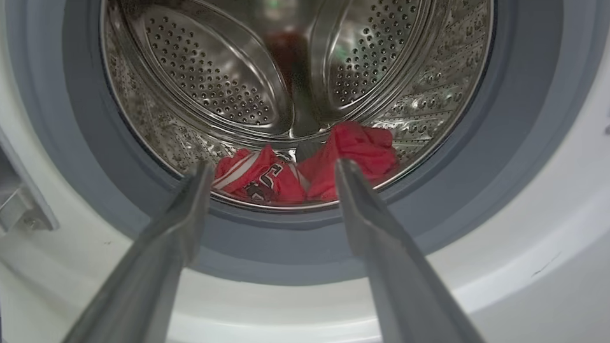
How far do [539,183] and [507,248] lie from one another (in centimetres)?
7.2

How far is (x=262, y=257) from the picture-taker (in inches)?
11.03

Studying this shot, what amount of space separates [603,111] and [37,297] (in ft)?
1.438

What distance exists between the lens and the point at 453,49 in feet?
1.596

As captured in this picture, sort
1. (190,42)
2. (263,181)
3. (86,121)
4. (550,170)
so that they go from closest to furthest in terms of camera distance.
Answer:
1. (86,121)
2. (550,170)
3. (263,181)
4. (190,42)

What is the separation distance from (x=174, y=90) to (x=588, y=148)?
0.562 meters

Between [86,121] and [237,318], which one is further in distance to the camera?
[237,318]

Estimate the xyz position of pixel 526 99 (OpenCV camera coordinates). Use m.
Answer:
(0.146, -0.048, 0.215)

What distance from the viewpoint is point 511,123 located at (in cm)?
22.9

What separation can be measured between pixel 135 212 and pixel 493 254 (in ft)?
0.987

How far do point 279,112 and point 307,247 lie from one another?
360 mm

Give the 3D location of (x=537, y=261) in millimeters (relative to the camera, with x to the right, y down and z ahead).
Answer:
(197, 76, 285)

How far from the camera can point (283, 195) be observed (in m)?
0.397

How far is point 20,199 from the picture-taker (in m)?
0.197

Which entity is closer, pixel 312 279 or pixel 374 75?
pixel 312 279

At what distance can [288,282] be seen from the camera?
29.2 cm

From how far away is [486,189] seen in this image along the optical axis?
0.795 feet

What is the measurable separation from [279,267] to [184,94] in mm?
414

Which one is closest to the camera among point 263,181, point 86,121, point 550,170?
point 86,121

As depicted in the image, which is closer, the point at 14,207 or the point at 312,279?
the point at 14,207

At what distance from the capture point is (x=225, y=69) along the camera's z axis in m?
0.541

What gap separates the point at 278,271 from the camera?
11.11 inches

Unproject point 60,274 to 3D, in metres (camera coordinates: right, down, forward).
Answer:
(-0.201, 0.086, 0.245)
